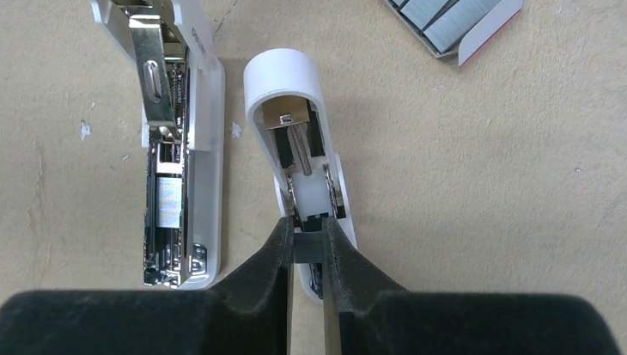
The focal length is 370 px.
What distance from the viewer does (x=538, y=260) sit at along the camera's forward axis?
166mm

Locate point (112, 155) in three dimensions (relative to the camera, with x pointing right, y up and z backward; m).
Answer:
(-0.093, 0.010, -0.172)

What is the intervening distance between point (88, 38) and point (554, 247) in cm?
23.2

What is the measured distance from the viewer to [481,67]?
0.164 metres

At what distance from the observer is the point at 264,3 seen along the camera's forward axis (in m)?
0.166

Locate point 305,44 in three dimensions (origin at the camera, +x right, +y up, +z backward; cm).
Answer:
(-0.4, 5.9, -16.6)

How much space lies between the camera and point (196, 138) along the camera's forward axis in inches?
5.64

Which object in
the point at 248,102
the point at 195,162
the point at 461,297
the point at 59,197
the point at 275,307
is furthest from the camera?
the point at 59,197

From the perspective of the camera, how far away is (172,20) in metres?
0.124

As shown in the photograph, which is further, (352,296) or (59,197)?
(59,197)

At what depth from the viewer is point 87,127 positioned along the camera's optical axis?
6.78 inches

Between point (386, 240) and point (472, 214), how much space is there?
4.0 cm

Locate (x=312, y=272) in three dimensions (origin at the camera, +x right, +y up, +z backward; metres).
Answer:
(-0.001, -0.040, -0.157)

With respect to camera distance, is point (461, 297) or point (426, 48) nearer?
point (461, 297)

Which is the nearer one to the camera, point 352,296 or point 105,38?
point 352,296

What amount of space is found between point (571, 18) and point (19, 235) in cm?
27.1

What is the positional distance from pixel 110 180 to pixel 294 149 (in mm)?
97

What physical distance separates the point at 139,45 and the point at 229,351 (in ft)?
0.373

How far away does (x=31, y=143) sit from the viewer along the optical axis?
17.4cm

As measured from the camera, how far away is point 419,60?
0.165 metres

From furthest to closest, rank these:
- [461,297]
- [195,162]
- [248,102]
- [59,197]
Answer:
[59,197]
[195,162]
[248,102]
[461,297]

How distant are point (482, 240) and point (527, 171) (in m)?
0.036

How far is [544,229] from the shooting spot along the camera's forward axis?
16.6 cm
